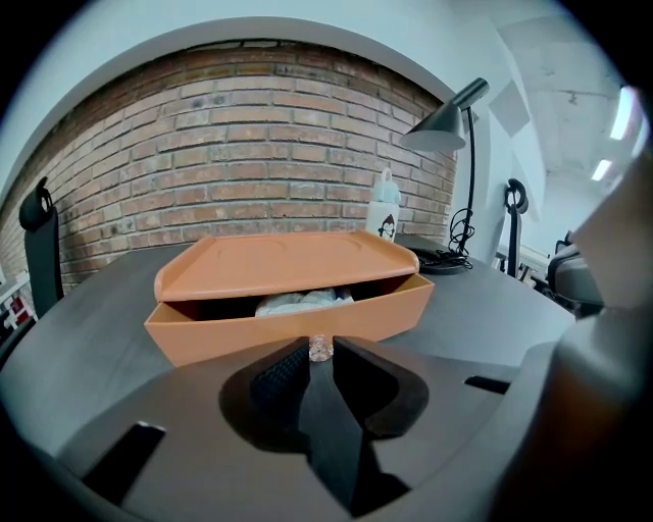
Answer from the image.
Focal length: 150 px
Need to know the nearer one: the spot at pixel (451, 150) or the spot at pixel (434, 157).
Answer: the spot at pixel (451, 150)
depth from camera for the spot at pixel (294, 237)
Answer: 228 mm
The spot at pixel (270, 207) — depth?
Answer: 463 mm
The spot at pixel (251, 171) or the spot at pixel (378, 335), farther from camera?
Answer: the spot at pixel (251, 171)
the camera and the spot at pixel (305, 330) less than 210 mm apart? Answer yes or no.
Answer: yes
What is the true 3D distance from the spot at pixel (434, 157) to the spot at pixel (305, 330)?
Answer: 896 mm
What's the spatial distance between the spot at pixel (251, 171) and the spot at pixel (270, 207)?
Answer: 127 mm
